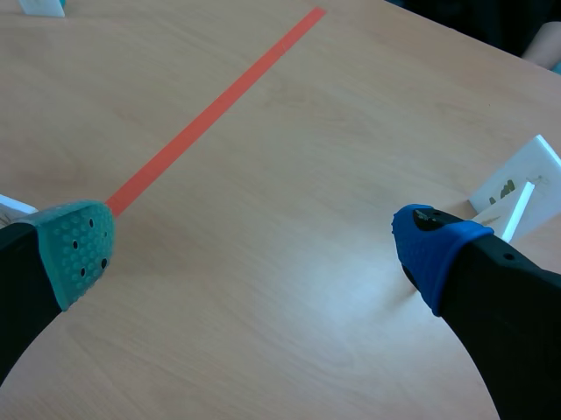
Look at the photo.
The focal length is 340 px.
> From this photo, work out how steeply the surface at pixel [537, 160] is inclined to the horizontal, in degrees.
around 87 deg
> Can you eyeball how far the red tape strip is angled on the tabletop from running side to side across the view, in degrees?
around 58 deg
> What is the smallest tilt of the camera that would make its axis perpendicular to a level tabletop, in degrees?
around 29 deg
